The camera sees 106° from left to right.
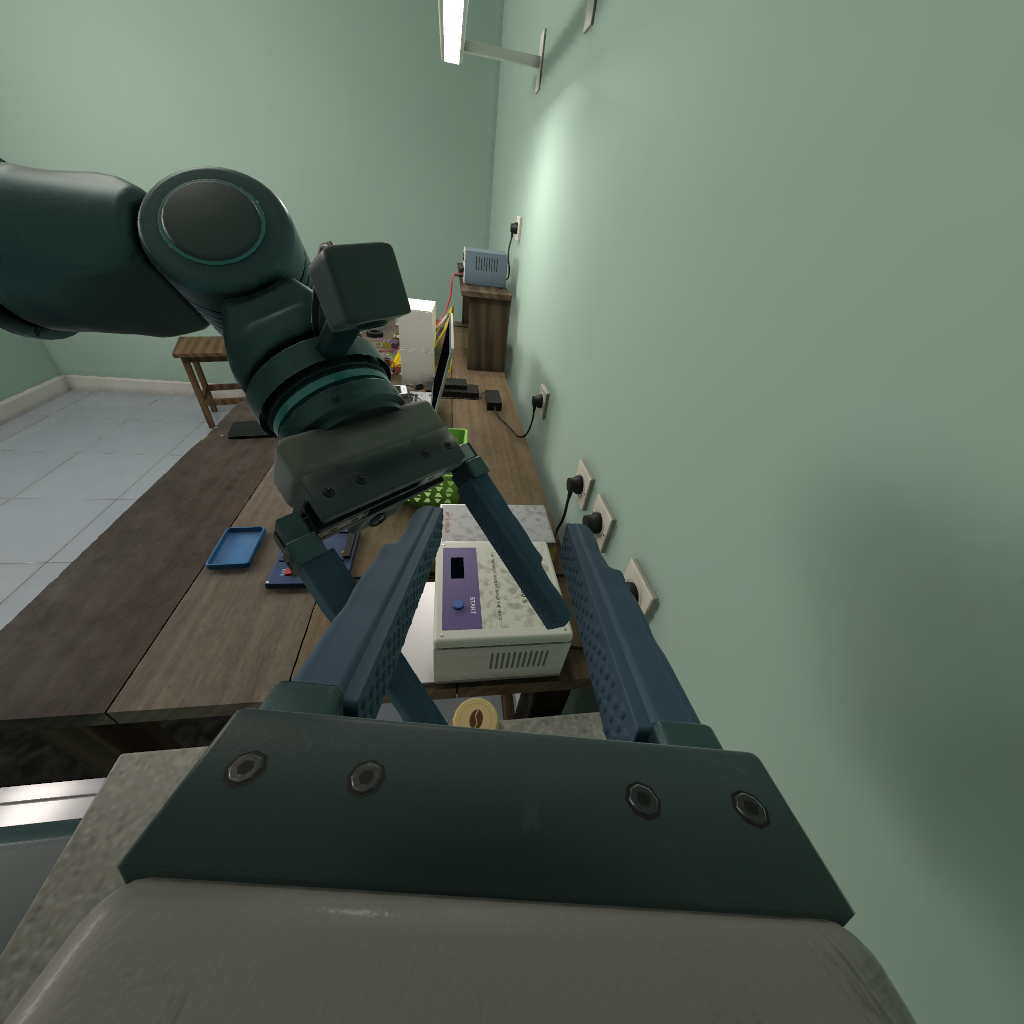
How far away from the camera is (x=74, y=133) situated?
183.0 cm

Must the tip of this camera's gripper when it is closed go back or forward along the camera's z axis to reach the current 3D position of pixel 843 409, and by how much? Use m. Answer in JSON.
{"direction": "forward", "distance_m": 0.071}

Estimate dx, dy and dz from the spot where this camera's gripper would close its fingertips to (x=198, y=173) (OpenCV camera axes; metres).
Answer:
(-0.137, -0.161, 0.002)

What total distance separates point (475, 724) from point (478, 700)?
0.016m

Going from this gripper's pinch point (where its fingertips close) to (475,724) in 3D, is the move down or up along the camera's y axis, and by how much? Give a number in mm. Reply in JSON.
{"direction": "down", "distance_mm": 135}

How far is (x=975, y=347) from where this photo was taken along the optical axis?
7.07 inches

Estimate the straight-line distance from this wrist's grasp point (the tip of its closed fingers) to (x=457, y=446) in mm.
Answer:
65

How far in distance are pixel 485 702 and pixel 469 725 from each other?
0.061 feet

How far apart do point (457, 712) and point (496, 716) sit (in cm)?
2.7

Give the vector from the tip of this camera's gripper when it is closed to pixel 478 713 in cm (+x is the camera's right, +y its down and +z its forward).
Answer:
(-1.9, 13.0, 9.4)

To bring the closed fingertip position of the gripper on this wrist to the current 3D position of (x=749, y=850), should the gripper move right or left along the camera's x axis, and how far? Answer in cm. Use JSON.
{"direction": "right", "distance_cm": 3.4}

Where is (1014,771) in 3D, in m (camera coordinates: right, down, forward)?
(0.220, 0.114, 0.166)

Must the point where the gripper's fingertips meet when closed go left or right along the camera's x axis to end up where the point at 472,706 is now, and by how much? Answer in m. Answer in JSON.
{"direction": "left", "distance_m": 0.024}

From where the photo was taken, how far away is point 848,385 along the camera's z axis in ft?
0.775

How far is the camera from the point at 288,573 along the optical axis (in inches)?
23.01

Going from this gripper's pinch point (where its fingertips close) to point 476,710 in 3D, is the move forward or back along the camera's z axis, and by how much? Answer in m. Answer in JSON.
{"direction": "forward", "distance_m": 0.096}

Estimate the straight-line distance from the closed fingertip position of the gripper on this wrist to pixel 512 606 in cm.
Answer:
33.8

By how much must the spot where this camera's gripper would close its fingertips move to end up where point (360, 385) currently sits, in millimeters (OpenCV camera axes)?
(-65, -67, 6)

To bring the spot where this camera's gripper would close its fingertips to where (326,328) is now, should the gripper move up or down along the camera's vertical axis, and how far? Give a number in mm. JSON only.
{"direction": "up", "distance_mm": 82}

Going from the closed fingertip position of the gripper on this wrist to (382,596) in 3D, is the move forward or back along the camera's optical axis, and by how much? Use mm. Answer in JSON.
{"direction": "back", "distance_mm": 68}
